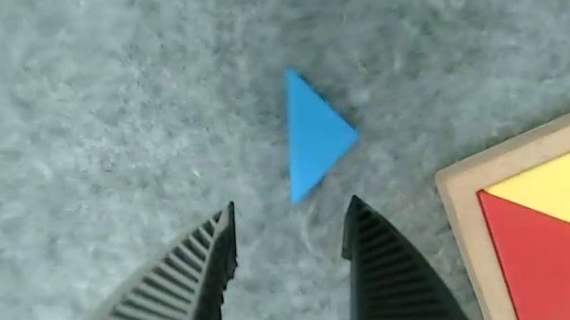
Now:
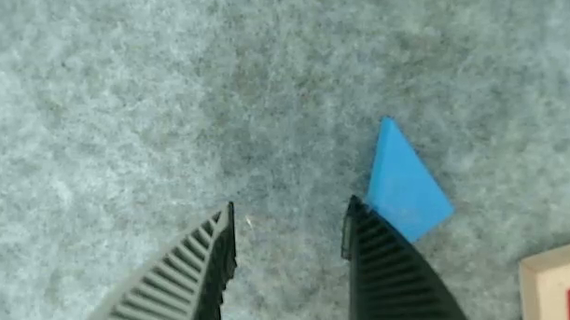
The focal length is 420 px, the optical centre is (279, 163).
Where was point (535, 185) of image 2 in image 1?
[434, 105]
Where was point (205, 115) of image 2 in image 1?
[143, 90]
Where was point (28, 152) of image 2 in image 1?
[13, 142]
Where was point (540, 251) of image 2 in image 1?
[453, 163]
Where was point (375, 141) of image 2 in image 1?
[287, 89]
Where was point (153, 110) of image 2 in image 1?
[101, 93]
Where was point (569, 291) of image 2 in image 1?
[477, 192]
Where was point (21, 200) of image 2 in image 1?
[15, 180]
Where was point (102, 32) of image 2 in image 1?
[49, 36]
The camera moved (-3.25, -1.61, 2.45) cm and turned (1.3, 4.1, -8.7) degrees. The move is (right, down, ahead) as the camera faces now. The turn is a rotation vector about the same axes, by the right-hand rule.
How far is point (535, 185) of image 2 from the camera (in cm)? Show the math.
Same point in image 1: (434, 105)
Lens distortion: small
Corrected for the turn = (434, 105) rotated by (-1.3, -4.1, 8.7) degrees = (407, 137)
Shift in x = 407 − 535 = -128 px
Pixels from centre = 407 − 279 = 128 px
Depth = (focal length × move right − pixels from centre × move ahead) ÷ shift = (420 × (-3.25) − 128 × 2.45) ÷ (-128) = (-1365 − 313.6) ÷ (-128) = -1678.6 ÷ (-128) = 13.1 cm
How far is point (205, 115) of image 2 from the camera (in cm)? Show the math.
Same point in image 1: (143, 90)
Lens distortion: small
Corrected for the turn = (143, 90) rotated by (-1.3, -4.1, 8.7) degrees = (122, 76)
Shift in x = 122 − 205 = -83 px
Pixels from centre = 122 − 279 = -157 px
Depth = (focal length × move right − pixels from centre × move ahead) ÷ shift = (420 × (-3.25) − (-157) × 2.45) ÷ (-83) = (-1365 − (-384.65)) ÷ (-83) = -980.35 ÷ (-83) = 11.8 cm
